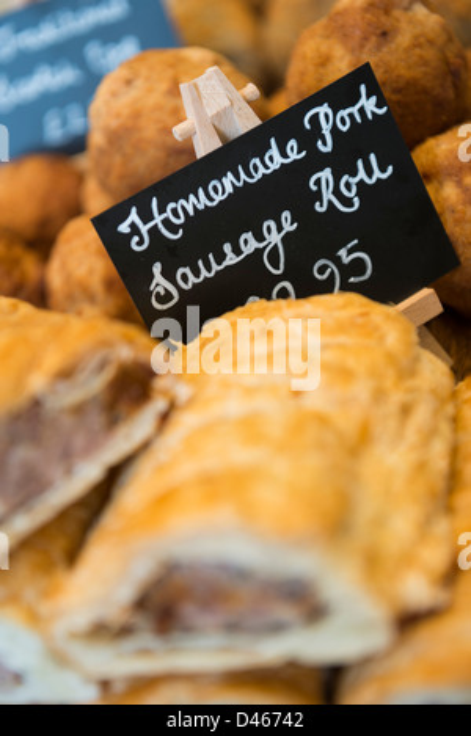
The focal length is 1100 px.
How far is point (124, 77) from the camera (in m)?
0.38
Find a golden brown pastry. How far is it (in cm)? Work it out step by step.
Position in the image: (275, 509)
Opposite edges: (93, 675), (435, 358)
Apparent size = √((435 − 93)² + (675 − 358)²) = 466 px
True size ≈ 10.9 cm
Distance from the camera = focal length × true size ÷ apparent size = 1100 × 10.9 ÷ 466 = 25.7 cm
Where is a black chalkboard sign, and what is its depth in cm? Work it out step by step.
Position in the image: (286, 215)
Opposite edges: (113, 259), (421, 181)
Apparent size = √((421 − 113)² + (259 − 181)²) = 318 px
True size ≈ 9.7 cm
Distance from the camera = focal length × true size ÷ apparent size = 1100 × 9.7 ÷ 318 = 33.6 cm
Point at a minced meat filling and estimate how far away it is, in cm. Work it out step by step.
Position in the image: (226, 601)
Opposite edges: (142, 600), (324, 606)
Apparent size = √((324 − 142)² + (606 − 600)²) = 182 px
True size ≈ 4.2 cm
Distance from the camera = focal length × true size ÷ apparent size = 1100 × 4.2 ÷ 182 = 25.4 cm
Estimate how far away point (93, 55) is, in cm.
45.7
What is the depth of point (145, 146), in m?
0.37
